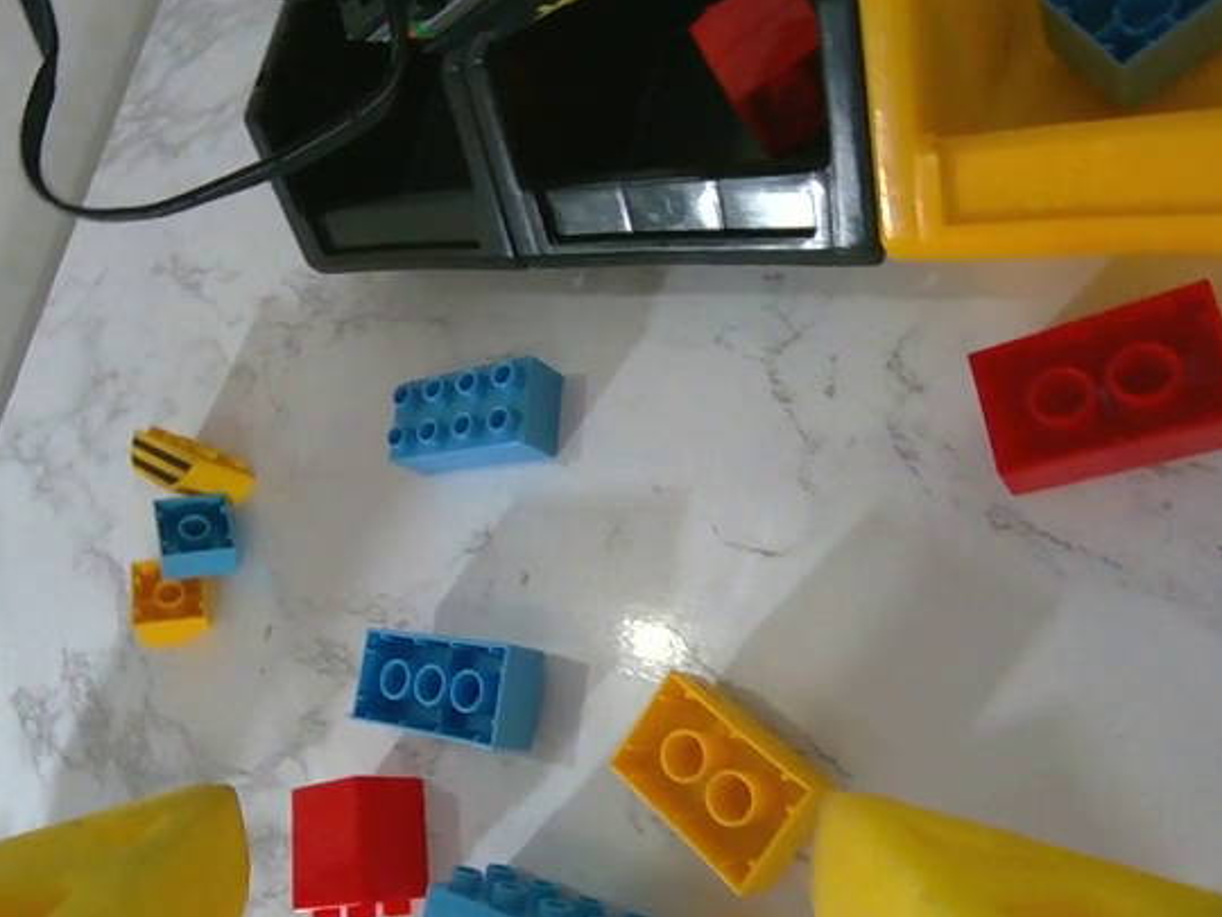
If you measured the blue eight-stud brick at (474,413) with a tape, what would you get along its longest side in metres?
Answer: 0.065m
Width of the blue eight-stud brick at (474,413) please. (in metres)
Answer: 0.034m
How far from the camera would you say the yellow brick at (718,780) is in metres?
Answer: 0.223m
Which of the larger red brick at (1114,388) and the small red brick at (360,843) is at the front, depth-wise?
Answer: The larger red brick
